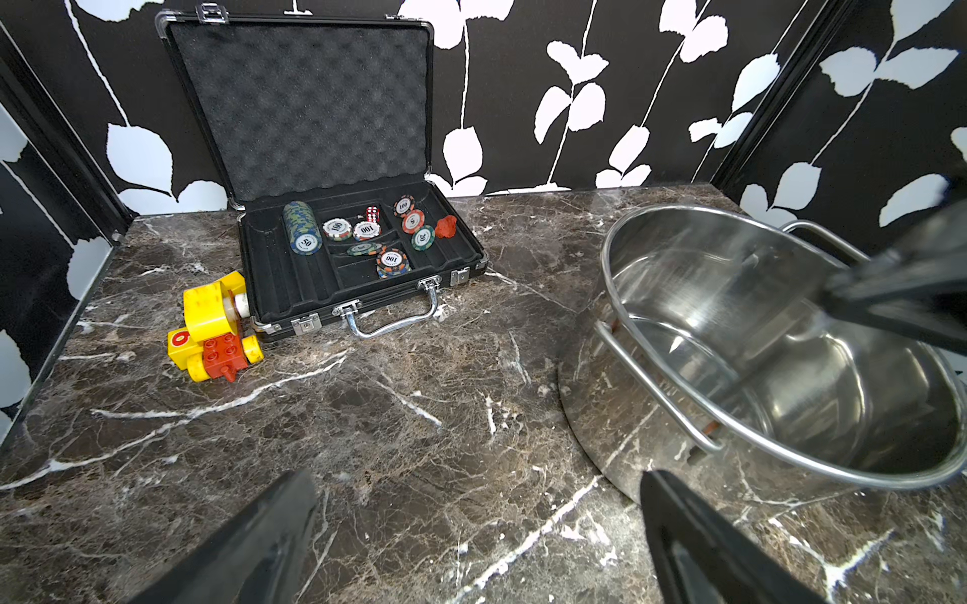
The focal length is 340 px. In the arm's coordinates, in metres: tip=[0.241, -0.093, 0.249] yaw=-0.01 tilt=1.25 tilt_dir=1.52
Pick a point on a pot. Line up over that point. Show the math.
Pot: pixel (601, 418)
Spot straight below the gripper: (438, 591)
Gap right in the image ≈ 0.132 m
Gap up in the image ≈ 0.105 m
Image right, in the arm's axes = (cos(yaw), sin(yaw)) = (cos(-0.01), sin(-0.01)) = (1.000, -0.010)
Image up, in the arm's axes = (-sin(yaw), cos(yaw)) = (0.010, 1.000)
Move = gap right · image right + gap up · image up = 0.132 · (1.000, -0.010) + 0.105 · (0.010, 1.000) = (0.133, 0.104) m
New position = tip + move = (0.241, -0.093) + (0.133, 0.104) = (0.374, 0.011) m
Length of the move = √(0.133² + 0.104²) = 0.169 m
Lined up before the move (within 0.02 m)? 0.169 ≥ 0.02, so no
